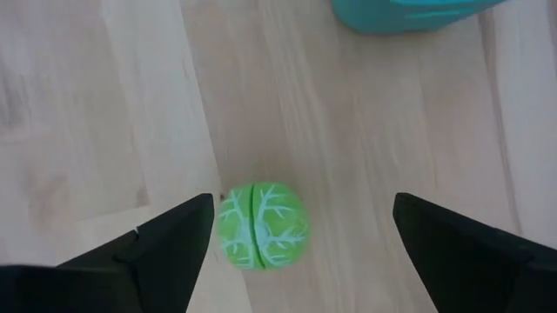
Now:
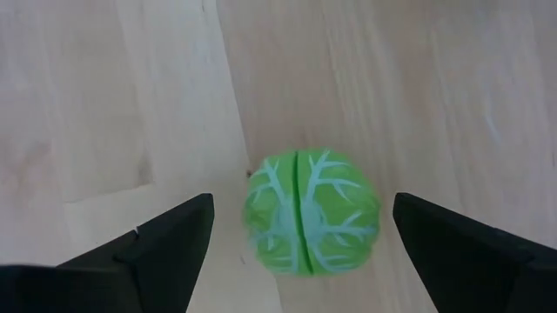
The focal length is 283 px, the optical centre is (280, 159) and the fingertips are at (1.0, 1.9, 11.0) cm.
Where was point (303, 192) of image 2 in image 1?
[255, 215]
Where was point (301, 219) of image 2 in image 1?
[254, 233]
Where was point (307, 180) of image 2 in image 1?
[258, 206]
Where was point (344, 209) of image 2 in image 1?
[282, 226]
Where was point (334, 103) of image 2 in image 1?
[283, 143]
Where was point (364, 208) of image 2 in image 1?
[295, 224]
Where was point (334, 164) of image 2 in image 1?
[276, 196]
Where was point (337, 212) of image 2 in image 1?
[278, 228]
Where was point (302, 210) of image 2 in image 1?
[255, 227]
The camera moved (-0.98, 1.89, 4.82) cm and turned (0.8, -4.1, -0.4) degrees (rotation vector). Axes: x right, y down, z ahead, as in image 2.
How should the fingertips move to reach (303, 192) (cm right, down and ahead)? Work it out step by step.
Match in image 1: (255, 215)
Lens distortion: small
With the camera's turn undone = (255, 215) rotated by (-0.8, 4.1, 0.4) degrees = (275, 219)
Shift in x = 275 − 303 = -28 px
Pixels from centre = 275 − 280 = -5 px
Depth = (focal length × move right − pixels from centre × move ahead) / shift = (283 × (-0.98) − (-5) × 4.82) / (-28) = (-277.34 − (-24.1)) / (-28) = -253.24 / (-28) = 9.0 cm
Right of the camera = (x − centre x) × depth / focal length = (303 − 280) × 9.0 / 283 = 0.7 cm
Down from the camera = (y − centre y) × depth / focal length = (192 − 159) × 9.0 / 283 = 1.0 cm
From the fingertips = (right, down, depth) − fingertips = (0.7, 1.0, 9.0) − (1.0, 1.9, 11.0) = (-0.3, -0.9, -2.0) cm
Between the fingers? maybe
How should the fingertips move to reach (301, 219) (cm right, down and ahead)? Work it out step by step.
Match in image 1: (254, 233)
Lens distortion: small
With the camera's turn undone = (254, 233) rotated by (-0.8, 4.1, 0.4) degrees = (274, 237)
Shift in x = 274 − 301 = -27 px
Pixels from centre = 274 − 280 = -6 px
Depth = (focal length × move right − pixels from centre × move ahead) / shift = (283 × (-0.98) − (-6) × 4.82) / (-27) = (-277.34 − (-28.92)) / (-27) = -248.42 / (-27) = 9.2 cm
Right of the camera = (x − centre x) × depth / focal length = (301 − 280) × 9.2 / 283 = 0.7 cm
Down from the camera = (y − centre y) × depth / focal length = (219 − 159) × 9.2 / 283 = 2.0 cm
From the fingertips = (right, down, depth) − fingertips = (0.7, 2.0, 9.2) − (1.0, 1.9, 11.0) = (-0.3, 0.1, -1.8) cm
Between the fingers? yes
